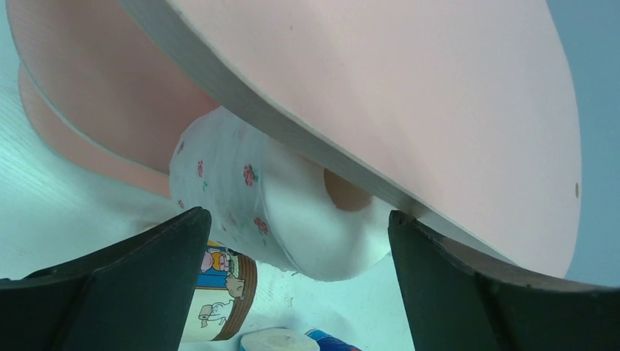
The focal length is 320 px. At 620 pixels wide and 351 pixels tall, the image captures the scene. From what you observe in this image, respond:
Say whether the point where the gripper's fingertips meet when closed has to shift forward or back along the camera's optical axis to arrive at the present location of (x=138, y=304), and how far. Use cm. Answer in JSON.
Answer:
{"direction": "back", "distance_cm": 6.0}

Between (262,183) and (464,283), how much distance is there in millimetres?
79

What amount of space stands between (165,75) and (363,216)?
0.16 metres

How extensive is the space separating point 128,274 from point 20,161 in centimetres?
32.4

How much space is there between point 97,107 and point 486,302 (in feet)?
0.69

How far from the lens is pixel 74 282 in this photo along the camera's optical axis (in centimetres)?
6.6

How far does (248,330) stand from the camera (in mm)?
465

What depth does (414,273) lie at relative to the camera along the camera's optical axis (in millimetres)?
112

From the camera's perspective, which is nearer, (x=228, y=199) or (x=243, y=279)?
(x=228, y=199)

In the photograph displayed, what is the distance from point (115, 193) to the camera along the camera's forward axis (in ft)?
1.17

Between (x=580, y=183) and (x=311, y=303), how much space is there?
41.4 cm

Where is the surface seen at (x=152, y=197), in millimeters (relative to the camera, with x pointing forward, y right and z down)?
(382, -189, 22)

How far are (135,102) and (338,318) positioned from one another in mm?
522

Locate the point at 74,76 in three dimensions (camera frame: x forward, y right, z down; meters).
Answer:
(0.177, -0.132, -0.058)

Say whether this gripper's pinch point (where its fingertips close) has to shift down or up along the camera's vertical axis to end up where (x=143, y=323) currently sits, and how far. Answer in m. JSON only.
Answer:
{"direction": "down", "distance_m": 0.026}

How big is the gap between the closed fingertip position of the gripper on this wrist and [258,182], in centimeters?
3.0

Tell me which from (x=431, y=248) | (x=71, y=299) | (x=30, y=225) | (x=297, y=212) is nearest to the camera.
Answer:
(x=71, y=299)

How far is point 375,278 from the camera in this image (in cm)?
66.0

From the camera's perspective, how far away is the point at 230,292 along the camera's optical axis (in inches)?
13.22

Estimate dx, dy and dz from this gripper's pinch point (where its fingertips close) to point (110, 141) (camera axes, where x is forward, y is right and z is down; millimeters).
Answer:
(39, -113, -40)

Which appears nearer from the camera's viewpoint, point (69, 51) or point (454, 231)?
point (454, 231)

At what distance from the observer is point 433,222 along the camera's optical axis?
13.3 centimetres

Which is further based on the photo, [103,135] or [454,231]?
[103,135]

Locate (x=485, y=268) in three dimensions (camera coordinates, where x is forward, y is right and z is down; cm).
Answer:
(7.8, 4.4, 2.2)

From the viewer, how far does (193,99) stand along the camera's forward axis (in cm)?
22.1

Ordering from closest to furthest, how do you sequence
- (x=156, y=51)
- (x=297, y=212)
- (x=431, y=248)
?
(x=431, y=248) < (x=297, y=212) < (x=156, y=51)

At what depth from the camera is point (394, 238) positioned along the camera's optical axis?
13.8 cm
